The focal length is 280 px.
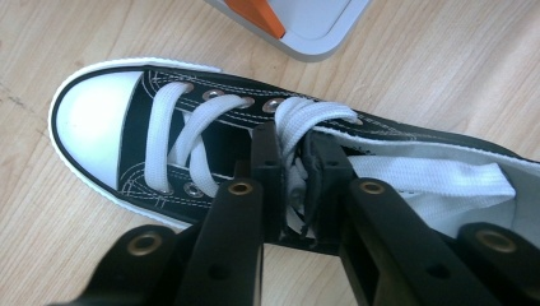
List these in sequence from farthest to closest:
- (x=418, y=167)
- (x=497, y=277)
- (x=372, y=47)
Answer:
1. (x=372, y=47)
2. (x=418, y=167)
3. (x=497, y=277)

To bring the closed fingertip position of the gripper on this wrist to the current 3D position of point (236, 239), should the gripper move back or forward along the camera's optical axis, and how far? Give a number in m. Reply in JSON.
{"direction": "back", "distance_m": 0.047}

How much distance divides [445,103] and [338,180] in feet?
0.421

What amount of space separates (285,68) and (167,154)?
91 millimetres

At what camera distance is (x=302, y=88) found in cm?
17.7

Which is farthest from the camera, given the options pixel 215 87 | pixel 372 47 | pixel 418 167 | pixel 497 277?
pixel 372 47

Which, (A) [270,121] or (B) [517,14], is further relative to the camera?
(B) [517,14]

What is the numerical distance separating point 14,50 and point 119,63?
8.0 cm

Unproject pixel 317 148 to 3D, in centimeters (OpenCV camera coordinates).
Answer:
(1.7, -0.2, 9.8)

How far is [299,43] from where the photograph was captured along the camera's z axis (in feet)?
0.564

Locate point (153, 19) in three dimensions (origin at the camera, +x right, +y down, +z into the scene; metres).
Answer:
(-0.079, -0.090, 0.186)

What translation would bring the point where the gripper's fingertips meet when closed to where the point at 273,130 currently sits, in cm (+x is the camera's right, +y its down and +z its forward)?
(-0.3, -0.5, 0.6)

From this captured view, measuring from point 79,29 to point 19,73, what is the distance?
0.052 m

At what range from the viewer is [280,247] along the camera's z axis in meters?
0.173

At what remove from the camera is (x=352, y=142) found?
0.400 ft

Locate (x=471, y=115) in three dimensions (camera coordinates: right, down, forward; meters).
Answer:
(0.125, -0.023, 0.169)

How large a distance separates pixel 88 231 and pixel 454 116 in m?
0.246

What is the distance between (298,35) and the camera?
0.566 ft

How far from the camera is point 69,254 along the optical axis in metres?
0.181

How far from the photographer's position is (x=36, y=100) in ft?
0.618

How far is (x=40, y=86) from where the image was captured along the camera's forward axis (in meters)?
0.189

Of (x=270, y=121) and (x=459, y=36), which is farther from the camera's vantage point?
(x=459, y=36)

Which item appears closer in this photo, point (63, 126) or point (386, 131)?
point (386, 131)

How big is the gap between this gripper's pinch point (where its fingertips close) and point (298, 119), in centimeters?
1.7

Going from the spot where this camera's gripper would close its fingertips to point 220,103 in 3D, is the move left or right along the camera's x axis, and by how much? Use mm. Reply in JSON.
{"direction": "left", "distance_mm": 29}

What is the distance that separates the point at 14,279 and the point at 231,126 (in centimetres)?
18.3

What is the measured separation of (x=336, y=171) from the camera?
8.5cm
